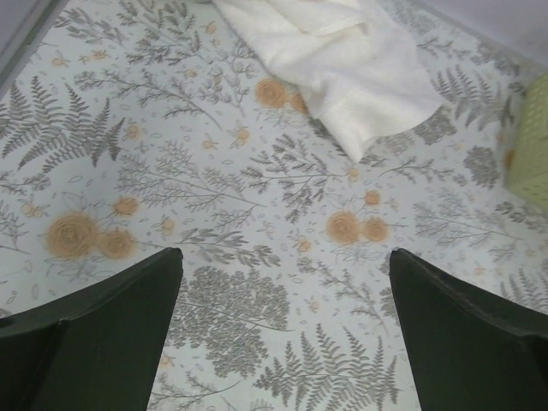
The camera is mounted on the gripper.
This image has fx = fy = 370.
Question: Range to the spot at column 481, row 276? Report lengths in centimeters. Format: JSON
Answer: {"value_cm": 44.5}

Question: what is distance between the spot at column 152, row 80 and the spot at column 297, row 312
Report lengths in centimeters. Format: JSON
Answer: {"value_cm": 29.9}

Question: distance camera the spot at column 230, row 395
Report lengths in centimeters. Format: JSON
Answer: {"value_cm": 35.3}

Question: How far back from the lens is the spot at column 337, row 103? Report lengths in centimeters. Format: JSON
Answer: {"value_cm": 39.9}

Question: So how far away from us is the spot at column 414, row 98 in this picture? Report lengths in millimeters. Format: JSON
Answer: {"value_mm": 421}

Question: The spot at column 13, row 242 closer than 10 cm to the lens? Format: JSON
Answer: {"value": false}

